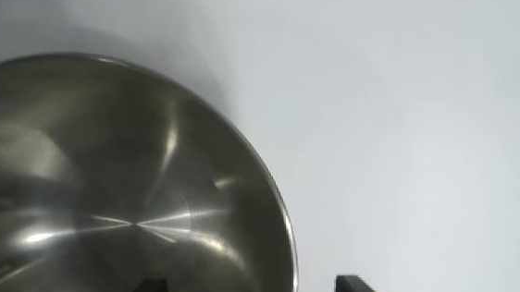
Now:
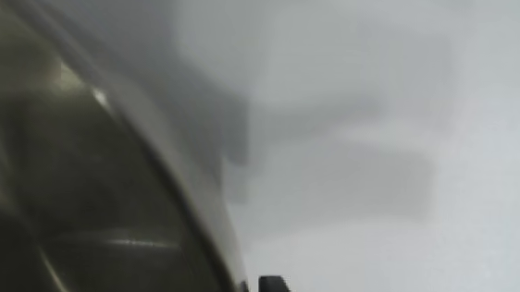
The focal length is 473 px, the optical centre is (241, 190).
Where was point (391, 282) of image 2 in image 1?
[291, 219]
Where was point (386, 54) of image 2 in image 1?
[275, 99]
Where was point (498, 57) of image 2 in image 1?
[328, 98]
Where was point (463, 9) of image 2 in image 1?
[309, 76]
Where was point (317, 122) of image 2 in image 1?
[245, 135]
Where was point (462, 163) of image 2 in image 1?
[318, 151]
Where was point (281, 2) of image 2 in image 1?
[221, 75]
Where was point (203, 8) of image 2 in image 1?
[181, 80]
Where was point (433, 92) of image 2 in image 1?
[300, 117]
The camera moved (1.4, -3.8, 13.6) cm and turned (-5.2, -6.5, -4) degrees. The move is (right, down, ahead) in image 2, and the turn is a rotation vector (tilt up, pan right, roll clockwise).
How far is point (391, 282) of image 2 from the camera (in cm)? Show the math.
Match in image 1: (291, 219)
Lens distortion: small
Corrected for the turn = (291, 219) rotated by (5.2, 6.5, 4) degrees = (345, 182)
Parallax in y = 182 - 282 = -100 px
Pixels from centre = 182 - 190 = -8 px
Depth = (focal length · move down - pixels from centre · move ahead) / parallax = (473 · (-3.8) - (-8) · 13.6) / (-100) = (-1797.4 - (-108.8)) / (-100) = -1688.6 / (-100) = 16.9 cm
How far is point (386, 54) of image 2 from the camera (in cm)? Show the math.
Match in image 1: (275, 99)
Lens distortion: small
Corrected for the turn = (275, 99) rotated by (5.2, 6.5, 4) degrees = (339, 56)
Parallax in x = 339 - 386 = -47 px
Pixels from centre = 339 - 241 = 98 px
Depth = (focal length · move right - pixels from centre · move ahead) / parallax = (473 · 1.4 - 98 · 13.6) / (-47) = (662.2 - 1332.8) / (-47) = -670.6 / (-47) = 14.3 cm
